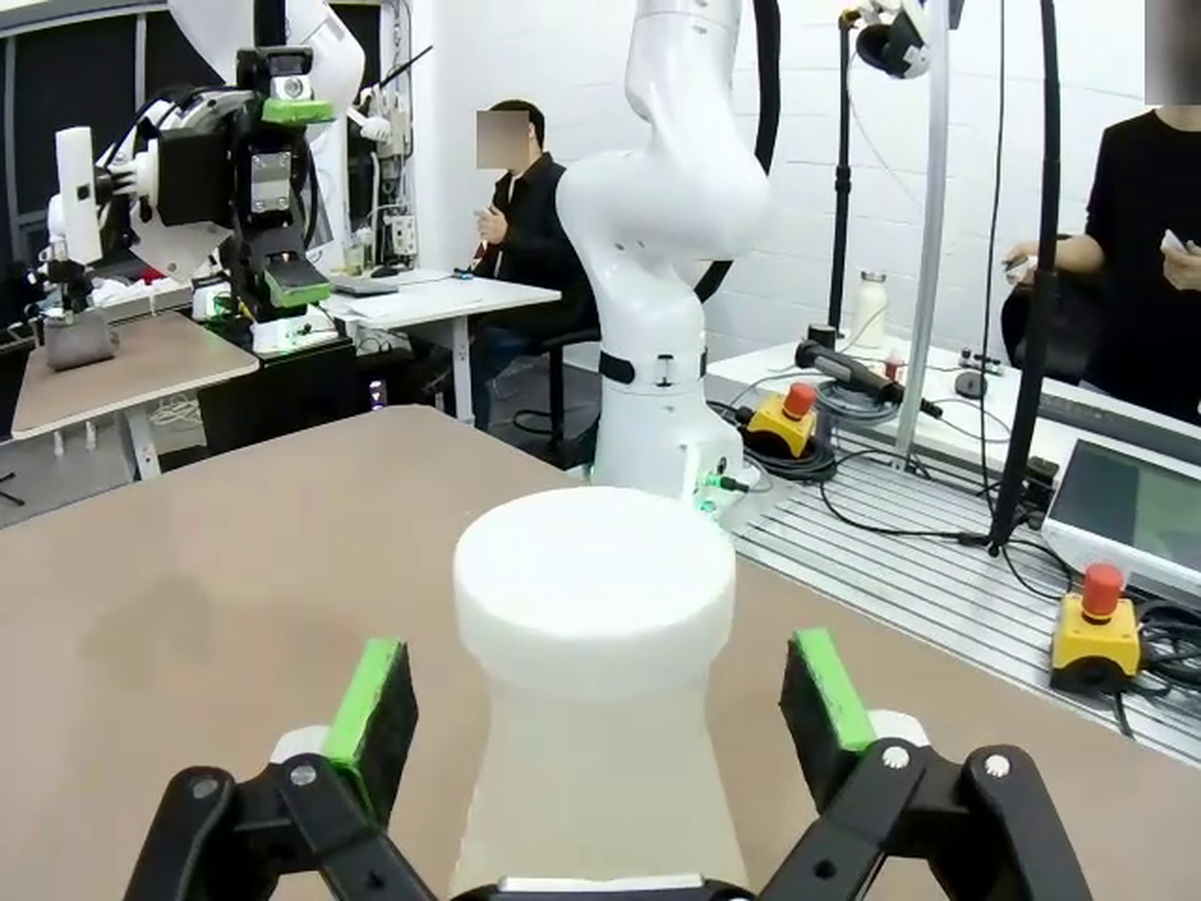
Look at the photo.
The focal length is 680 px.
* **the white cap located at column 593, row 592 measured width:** 4.8 cm
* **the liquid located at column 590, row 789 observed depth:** 11.8 cm
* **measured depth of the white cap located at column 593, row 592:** 11.2 cm
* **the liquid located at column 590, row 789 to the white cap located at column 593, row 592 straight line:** 4.0 cm
